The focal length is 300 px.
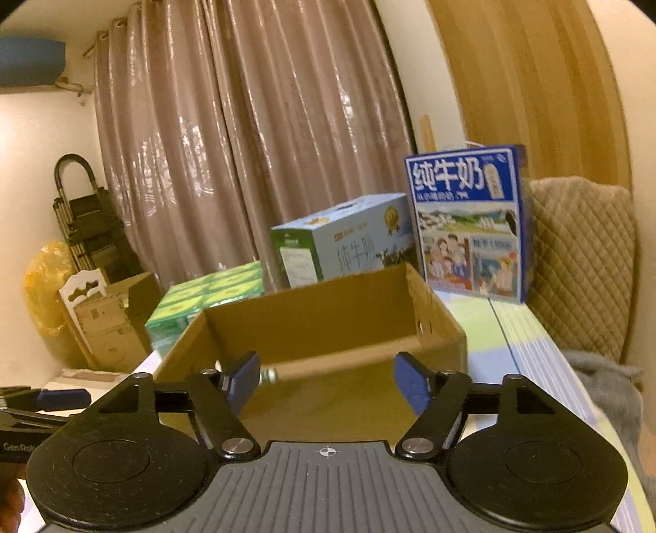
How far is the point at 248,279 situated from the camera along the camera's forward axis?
66.6 centimetres

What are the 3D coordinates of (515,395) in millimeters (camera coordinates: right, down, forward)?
(53, 31, 71)

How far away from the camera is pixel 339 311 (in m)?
0.470

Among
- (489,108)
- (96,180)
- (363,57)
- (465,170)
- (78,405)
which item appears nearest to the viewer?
(78,405)

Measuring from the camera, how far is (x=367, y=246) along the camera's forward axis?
0.561 metres

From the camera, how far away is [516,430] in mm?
56

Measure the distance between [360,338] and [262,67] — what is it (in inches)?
58.13

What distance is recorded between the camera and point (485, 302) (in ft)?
1.738

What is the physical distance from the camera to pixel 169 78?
1.331m

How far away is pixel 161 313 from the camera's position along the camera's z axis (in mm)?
587

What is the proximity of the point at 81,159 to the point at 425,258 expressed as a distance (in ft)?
7.201

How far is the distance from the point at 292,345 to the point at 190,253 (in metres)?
1.455

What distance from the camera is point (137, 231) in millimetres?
1738

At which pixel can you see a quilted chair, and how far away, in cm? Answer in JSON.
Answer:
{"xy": [582, 263], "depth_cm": 52.3}

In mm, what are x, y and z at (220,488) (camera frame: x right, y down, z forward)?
(-19, 37, 44)

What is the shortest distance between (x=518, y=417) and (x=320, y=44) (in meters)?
1.611

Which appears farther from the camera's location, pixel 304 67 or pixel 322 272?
pixel 304 67

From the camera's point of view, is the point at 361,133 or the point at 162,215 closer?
the point at 361,133
